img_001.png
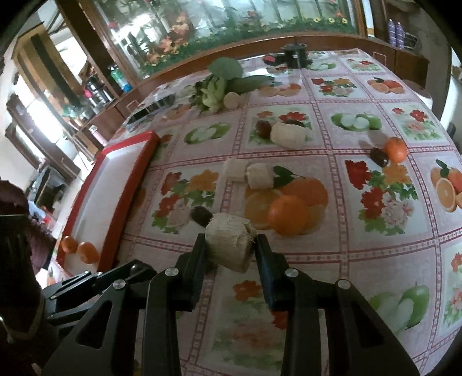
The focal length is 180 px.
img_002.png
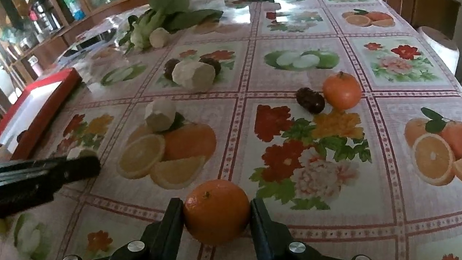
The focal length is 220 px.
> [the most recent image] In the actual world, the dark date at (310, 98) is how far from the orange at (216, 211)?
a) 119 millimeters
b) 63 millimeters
a) 119 millimeters
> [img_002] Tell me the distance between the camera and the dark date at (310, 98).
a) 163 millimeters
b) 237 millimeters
a) 163 millimeters
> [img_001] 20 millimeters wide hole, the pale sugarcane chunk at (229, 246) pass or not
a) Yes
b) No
b) No
